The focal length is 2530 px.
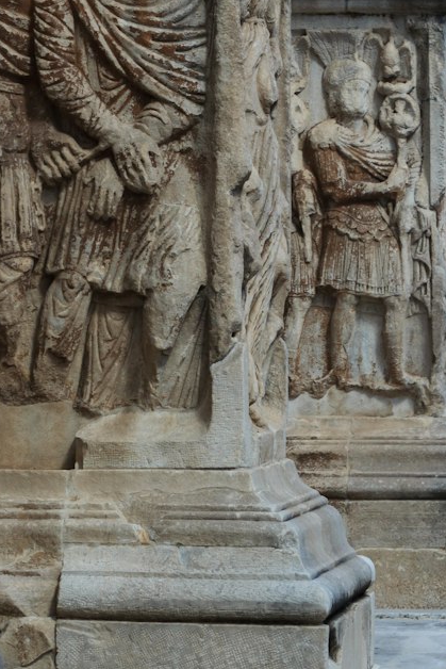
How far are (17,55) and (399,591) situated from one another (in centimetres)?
463

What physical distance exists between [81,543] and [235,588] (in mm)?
425

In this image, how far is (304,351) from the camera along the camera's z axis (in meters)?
10.5

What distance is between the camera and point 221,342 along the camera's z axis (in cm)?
647

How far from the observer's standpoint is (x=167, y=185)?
6.48 metres

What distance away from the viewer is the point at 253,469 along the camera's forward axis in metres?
6.42

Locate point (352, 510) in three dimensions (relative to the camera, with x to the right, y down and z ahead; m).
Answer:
(0.53, 0.72, 10.42)

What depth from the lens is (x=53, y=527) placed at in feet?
20.9

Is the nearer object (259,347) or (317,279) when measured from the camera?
(259,347)

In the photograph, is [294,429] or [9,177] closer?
[9,177]

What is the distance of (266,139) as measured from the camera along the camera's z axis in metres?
6.71

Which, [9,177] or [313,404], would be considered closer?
[9,177]

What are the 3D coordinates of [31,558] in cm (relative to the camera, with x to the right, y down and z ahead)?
(-48, 56, 635)

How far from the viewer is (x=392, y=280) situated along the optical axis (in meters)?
10.5

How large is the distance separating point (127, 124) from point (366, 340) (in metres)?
4.24

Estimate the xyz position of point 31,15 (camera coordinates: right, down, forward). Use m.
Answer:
(-0.50, -0.82, 6.50)

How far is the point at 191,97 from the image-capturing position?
6.46m

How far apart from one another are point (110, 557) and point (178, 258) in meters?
0.79

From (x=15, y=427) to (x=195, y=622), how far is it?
0.79 meters

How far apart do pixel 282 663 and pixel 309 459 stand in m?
4.29

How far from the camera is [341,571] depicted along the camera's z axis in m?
6.51
